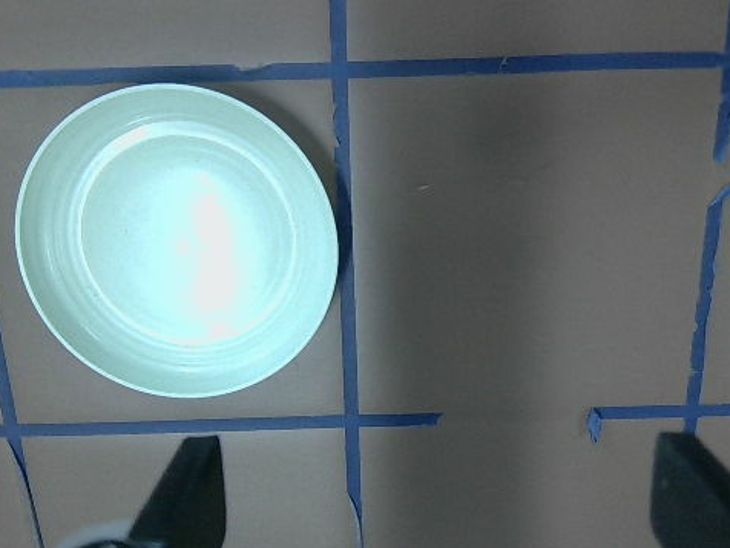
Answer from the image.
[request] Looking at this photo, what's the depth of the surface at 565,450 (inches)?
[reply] Maybe 20.1 inches.
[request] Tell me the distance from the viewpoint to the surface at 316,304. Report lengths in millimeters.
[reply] About 463 millimeters.
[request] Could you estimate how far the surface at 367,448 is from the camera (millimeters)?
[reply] It's roughly 512 millimeters from the lens.
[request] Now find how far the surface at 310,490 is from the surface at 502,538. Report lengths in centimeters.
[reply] Looks like 14.8 centimeters.
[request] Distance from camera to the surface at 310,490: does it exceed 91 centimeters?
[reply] no
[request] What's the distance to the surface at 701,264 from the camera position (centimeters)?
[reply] Its depth is about 47.0 centimeters.
